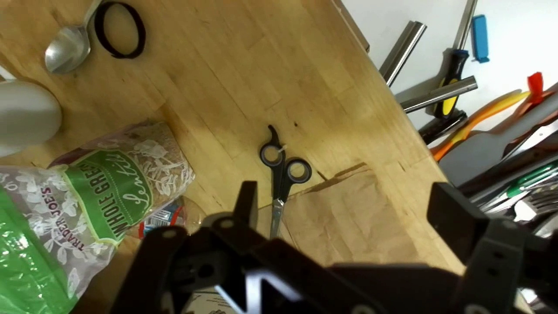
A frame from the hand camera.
more remote of the surface at [281, 192] and the surface at [77, 217]: the surface at [281, 192]
depth gap the surface at [418, 138] vs the surface at [291, 300]: 23.5 centimetres
the surface at [270, 125] observed depth: 34.3 centimetres
Euclidean distance the surface at [281, 192] to the surface at [77, 217]: 19.8 centimetres
